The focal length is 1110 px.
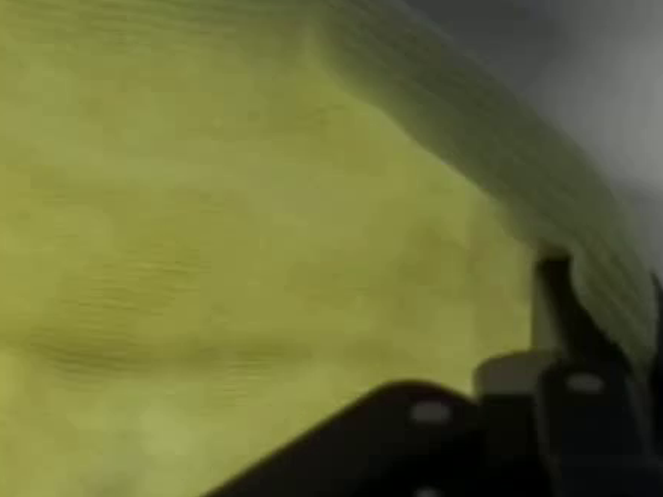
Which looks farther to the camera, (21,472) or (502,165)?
(21,472)

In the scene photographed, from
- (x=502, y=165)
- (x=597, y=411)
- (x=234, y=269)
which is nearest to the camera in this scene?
(x=597, y=411)

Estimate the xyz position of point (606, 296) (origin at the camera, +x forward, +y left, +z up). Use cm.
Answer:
(14.9, -3.7, -0.7)

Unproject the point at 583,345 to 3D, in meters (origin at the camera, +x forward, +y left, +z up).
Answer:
(0.139, -0.032, -0.012)

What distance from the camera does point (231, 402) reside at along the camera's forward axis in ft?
0.796

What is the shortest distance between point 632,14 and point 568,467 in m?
0.131

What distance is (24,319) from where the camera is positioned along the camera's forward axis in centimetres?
23.5

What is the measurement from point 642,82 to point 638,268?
8.0cm

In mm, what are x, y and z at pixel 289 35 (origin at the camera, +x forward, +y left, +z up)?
(189, 7, 37)

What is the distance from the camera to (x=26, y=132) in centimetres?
20.8

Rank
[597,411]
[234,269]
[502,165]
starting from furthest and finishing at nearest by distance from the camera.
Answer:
1. [234,269]
2. [502,165]
3. [597,411]

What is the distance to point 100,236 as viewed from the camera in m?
0.224

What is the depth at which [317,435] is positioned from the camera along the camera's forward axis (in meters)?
0.118

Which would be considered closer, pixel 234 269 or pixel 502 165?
pixel 502 165

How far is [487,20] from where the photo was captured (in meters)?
0.212

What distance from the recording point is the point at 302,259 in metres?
0.223

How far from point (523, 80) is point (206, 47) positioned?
66 mm

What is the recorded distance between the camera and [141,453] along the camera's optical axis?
0.249 metres

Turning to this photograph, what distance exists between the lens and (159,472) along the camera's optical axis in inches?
9.93

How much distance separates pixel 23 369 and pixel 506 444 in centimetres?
14.3

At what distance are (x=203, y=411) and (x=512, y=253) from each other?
90mm

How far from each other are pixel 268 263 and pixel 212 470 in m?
0.055
